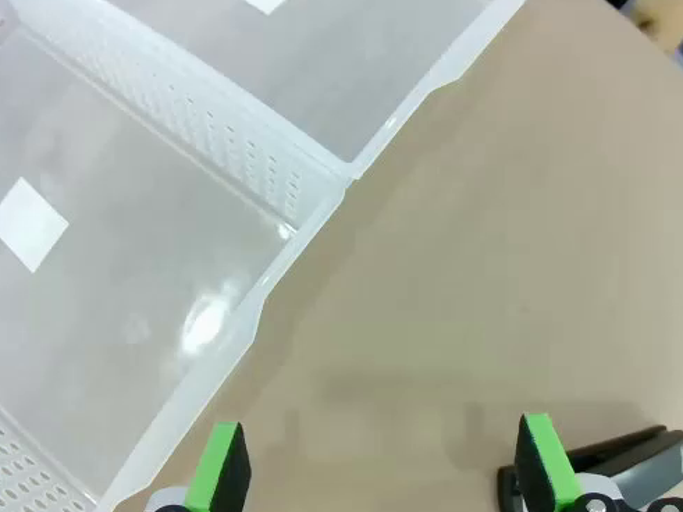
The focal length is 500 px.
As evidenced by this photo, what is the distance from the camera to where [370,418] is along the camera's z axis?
0.253 meters

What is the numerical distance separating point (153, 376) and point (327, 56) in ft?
0.678

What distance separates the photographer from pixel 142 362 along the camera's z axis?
0.807 feet

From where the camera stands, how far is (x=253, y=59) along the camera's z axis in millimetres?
286

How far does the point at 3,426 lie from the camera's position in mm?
224

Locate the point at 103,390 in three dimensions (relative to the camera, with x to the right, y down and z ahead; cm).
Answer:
(-12.7, 6.9, 24.1)

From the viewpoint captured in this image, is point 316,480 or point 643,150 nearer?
point 316,480

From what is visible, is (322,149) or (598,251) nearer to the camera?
(322,149)

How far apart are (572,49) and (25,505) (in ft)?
1.406

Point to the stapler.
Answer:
(623, 457)

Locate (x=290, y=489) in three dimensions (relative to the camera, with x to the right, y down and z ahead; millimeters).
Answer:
(-28, 119, 241)

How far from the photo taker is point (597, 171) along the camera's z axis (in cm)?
29.5

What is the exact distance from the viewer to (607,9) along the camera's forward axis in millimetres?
328

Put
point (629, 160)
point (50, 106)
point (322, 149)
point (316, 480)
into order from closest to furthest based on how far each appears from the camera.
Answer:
point (322, 149)
point (316, 480)
point (50, 106)
point (629, 160)

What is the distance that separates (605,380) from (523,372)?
0.187 feet

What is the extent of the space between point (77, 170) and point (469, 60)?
0.220 metres

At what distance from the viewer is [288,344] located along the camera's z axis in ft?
0.843

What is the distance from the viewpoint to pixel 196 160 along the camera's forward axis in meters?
0.269

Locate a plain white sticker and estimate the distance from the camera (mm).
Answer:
(25, 221), 255 mm
